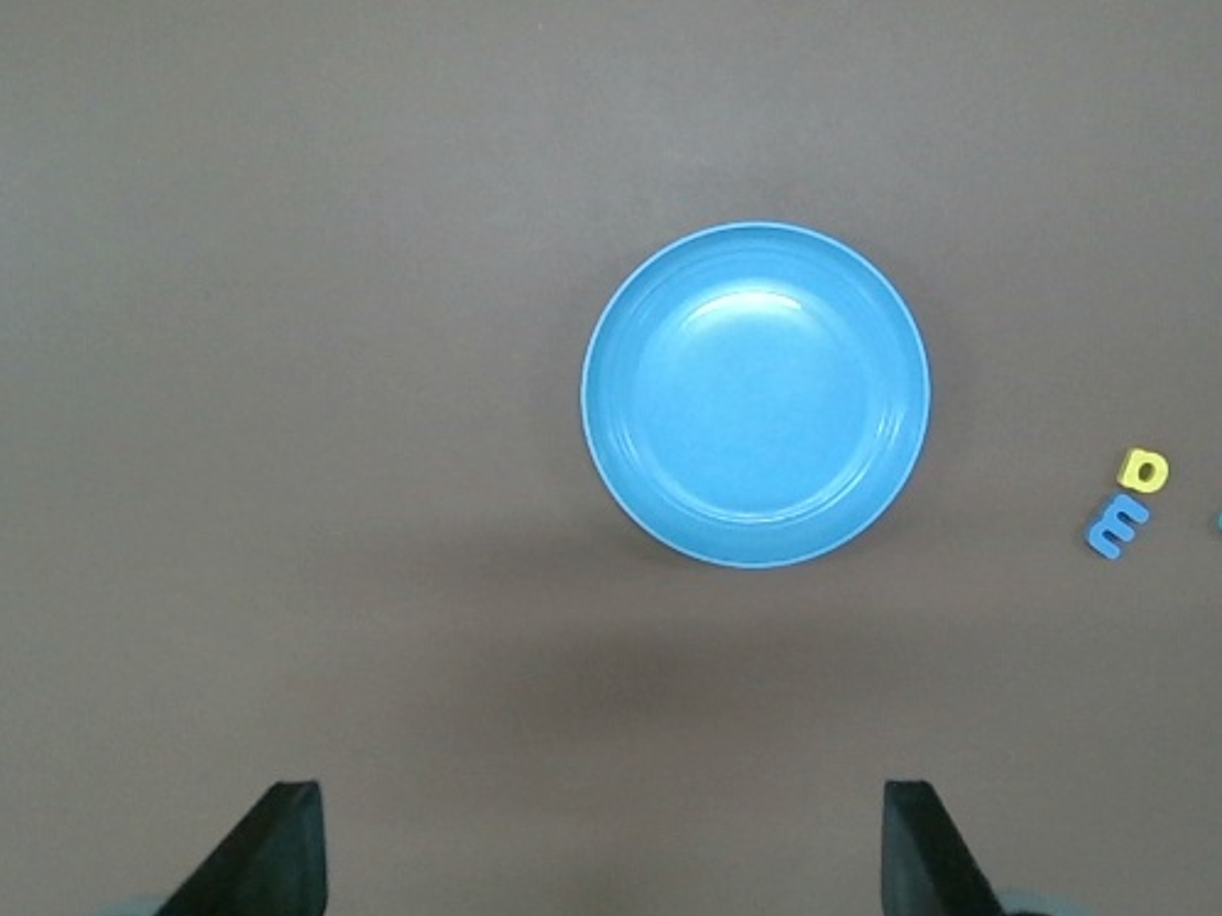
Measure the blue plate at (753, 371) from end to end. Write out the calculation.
Actual span ~ 19.6 cm
Edge pixels: (584, 395), (929, 395)
Apparent span = 929 - 584 = 345 px
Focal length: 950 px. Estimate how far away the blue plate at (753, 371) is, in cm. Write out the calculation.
Distance from the camera = focal length * actual span / apparent span = 950 * 19.6 / 345 = 54.0 cm
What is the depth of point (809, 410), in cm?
55.8
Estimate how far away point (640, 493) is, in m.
0.555
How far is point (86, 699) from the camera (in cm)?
59.8
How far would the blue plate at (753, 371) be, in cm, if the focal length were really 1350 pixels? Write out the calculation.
Distance from the camera = focal length * actual span / apparent span = 1350 * 19.6 / 345 = 76.7 cm
